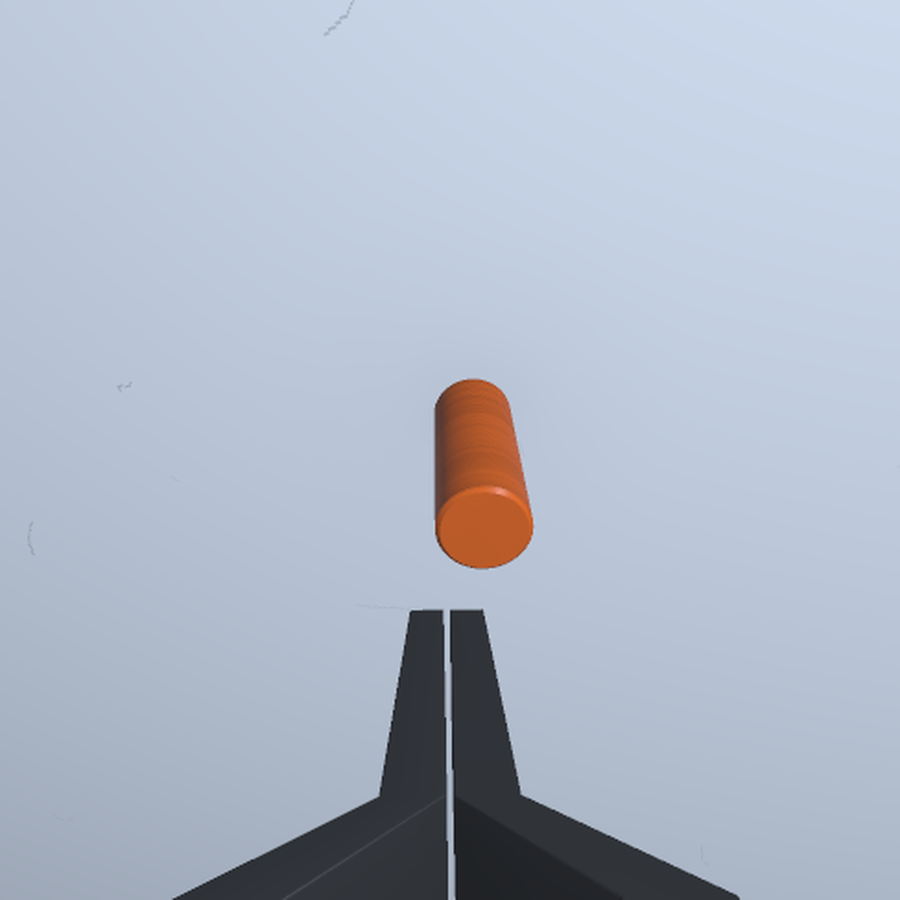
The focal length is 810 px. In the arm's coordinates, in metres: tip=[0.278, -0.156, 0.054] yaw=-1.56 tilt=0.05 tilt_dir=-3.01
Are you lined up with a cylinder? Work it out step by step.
Cylinder: pixel (478, 476)
Going straight down, the gripper lands at: (443, 520)
Gap right in the picture ≈ 0.006 m
Gap up in the picture ≈ 0.006 m
Picture right, in the arm's axes = (cos(yaw), sin(yaw)) = (cos(-1.56), sin(-1.56)) = (0.011, -1.000)
Picture up, in the arm's axes = (-sin(yaw), cos(yaw)) = (1.000, 0.011)
Move = gap right * picture right + gap up * picture up = 0.006 * (0.011, -1.000) + 0.006 * (1.000, 0.011) = (0.006, -0.006) m
Goal = tip + move = (0.278, -0.156) + (0.006, -0.006) = (0.284, -0.162) m
Length of the move = sqrt(0.006^2 + (-0.006)^2) = 0.008 m
Lined up (within 0.02 m)? 0.008 < 0.02, so yes
